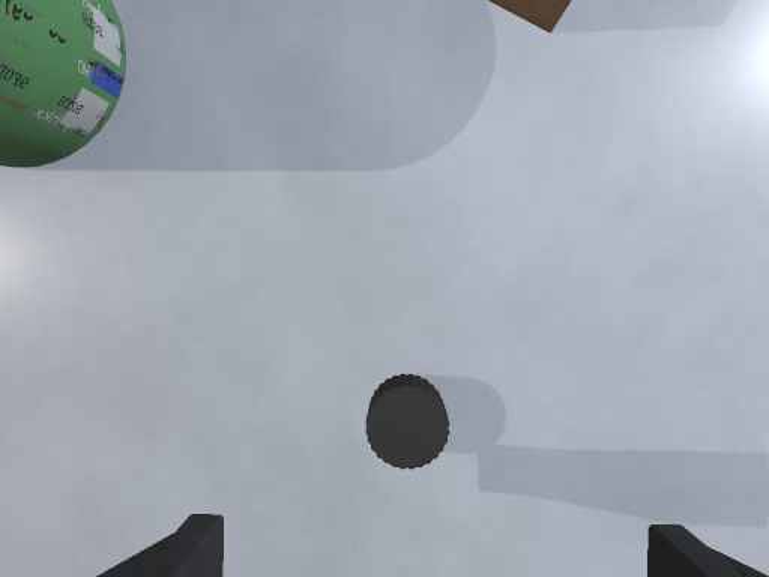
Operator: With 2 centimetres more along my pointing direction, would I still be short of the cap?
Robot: yes
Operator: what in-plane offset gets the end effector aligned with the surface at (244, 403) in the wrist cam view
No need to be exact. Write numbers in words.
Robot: six centimetres left, then two centimetres up
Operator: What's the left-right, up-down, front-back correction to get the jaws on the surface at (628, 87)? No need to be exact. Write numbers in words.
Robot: seven centimetres right, then thirteen centimetres up, then six centimetres forward
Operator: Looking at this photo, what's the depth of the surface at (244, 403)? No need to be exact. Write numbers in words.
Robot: seventeen centimetres
